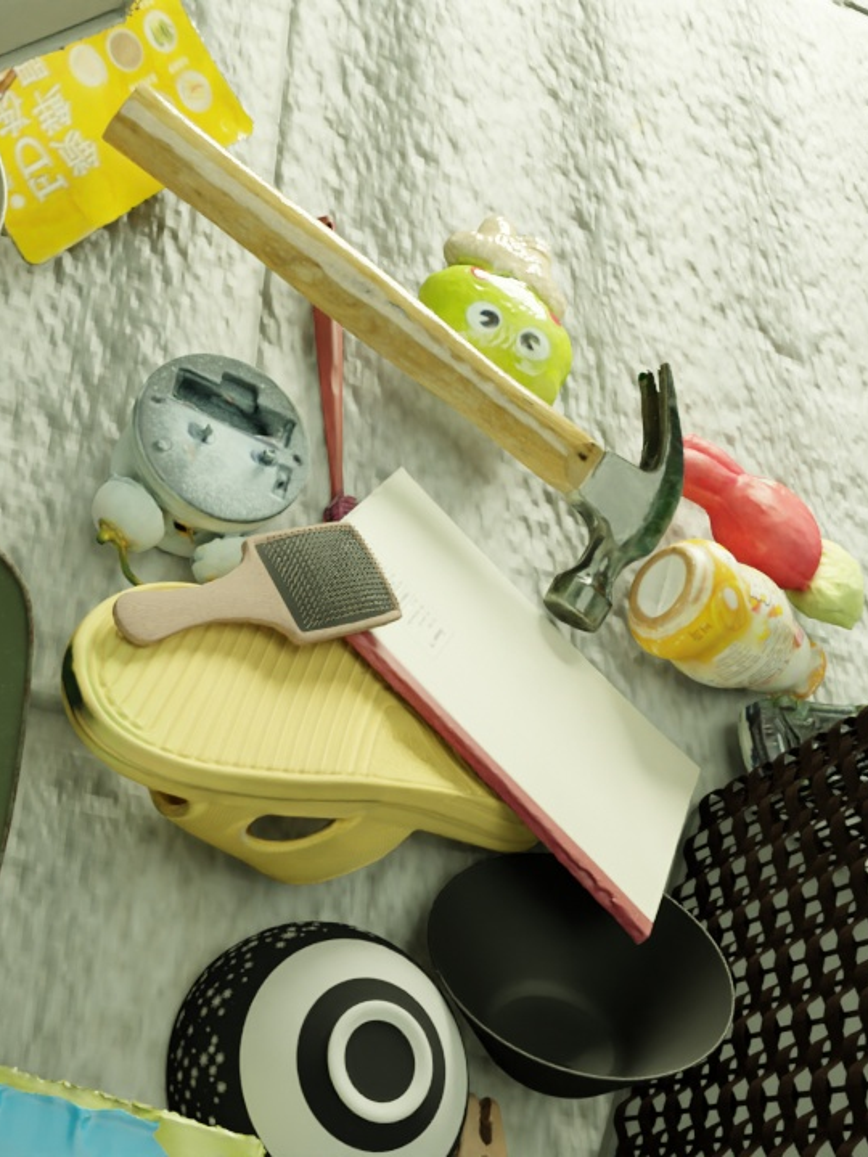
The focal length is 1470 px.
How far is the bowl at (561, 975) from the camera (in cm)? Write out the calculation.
Edges: (433, 971), (730, 971)
Actual size: about 12.2 cm
Apparent size = 730 - 433 = 297 px
Distance = focal length * actual size / apparent size = 1470 * 12.2 / 297 = 60.4 cm
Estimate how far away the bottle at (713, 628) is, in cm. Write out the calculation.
Edges: (636, 570), (822, 683)
Actual size: about 10.8 cm
Apparent size = sqrt((822 - 636)^2 + (683 - 570)^2) = 218 px
Distance = focal length * actual size / apparent size = 1470 * 10.8 / 218 = 72.8 cm
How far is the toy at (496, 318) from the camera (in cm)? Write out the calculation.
Edges: (443, 245), (572, 347)
Actual size: about 8.6 cm
Apparent size = sqrt((572 - 443)^2 + (347 - 245)^2) = 164 px
Distance = focal length * actual size / apparent size = 1470 * 8.6 / 164 = 77.1 cm
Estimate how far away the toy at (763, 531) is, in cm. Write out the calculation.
Edges: (683, 455), (863, 604)
Actual size: about 12.2 cm
Apparent size = sqrt((863 - 683)^2 + (604 - 455)^2) = 234 px
Distance = focal length * actual size / apparent size = 1470 * 12.2 / 234 = 76.6 cm
